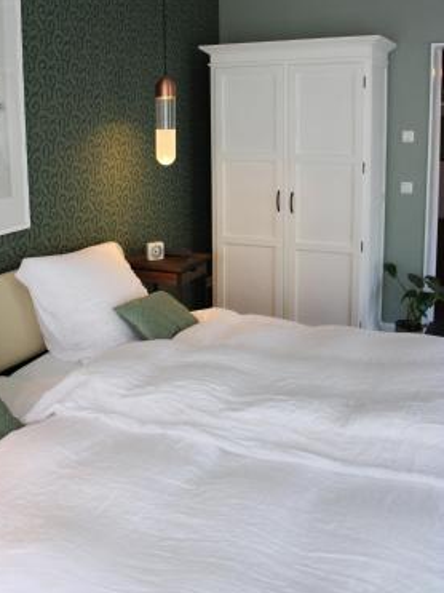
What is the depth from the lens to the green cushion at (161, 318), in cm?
325.2
